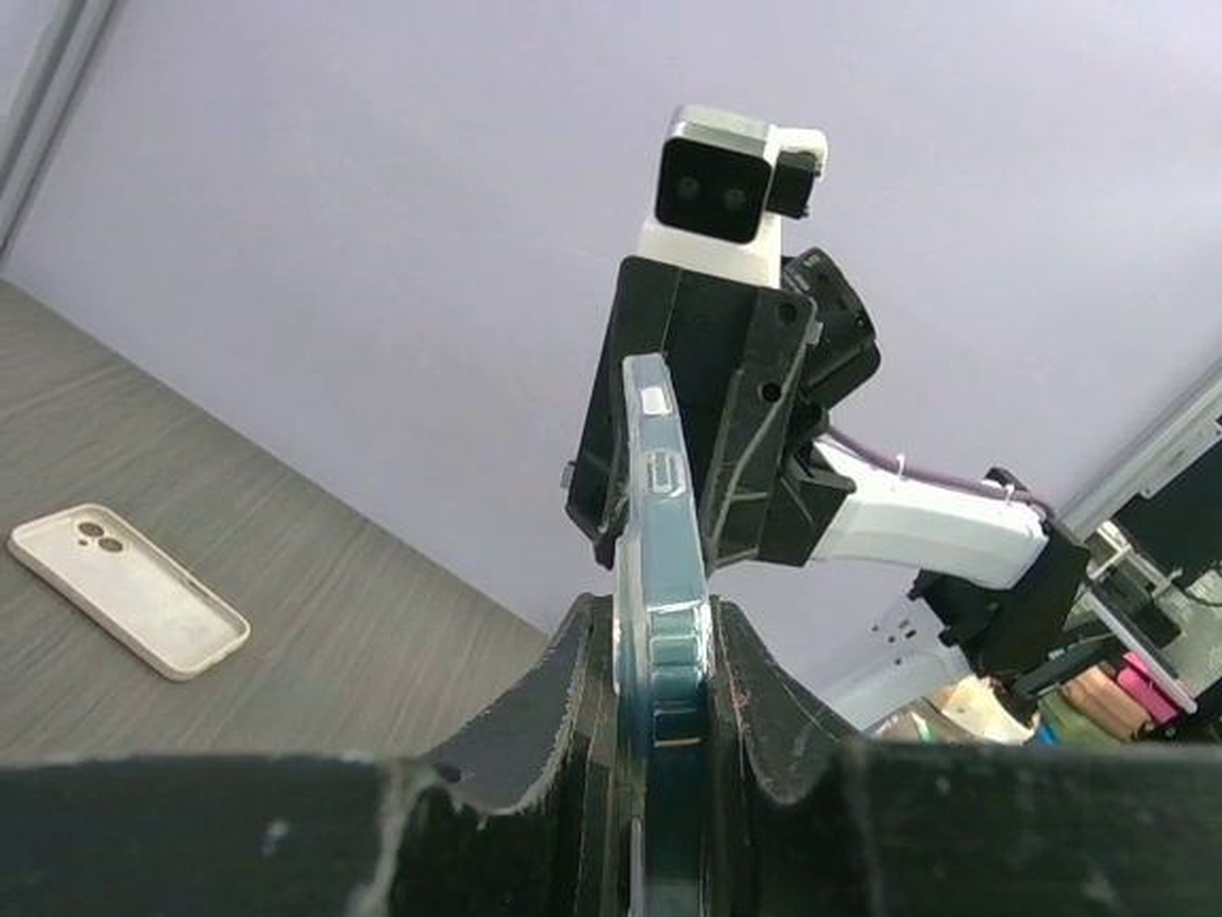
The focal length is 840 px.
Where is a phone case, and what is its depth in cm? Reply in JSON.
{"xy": [81, 550], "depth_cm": 56.7}
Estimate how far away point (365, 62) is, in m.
0.71
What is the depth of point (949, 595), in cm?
59.0
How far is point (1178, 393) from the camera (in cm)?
82.9
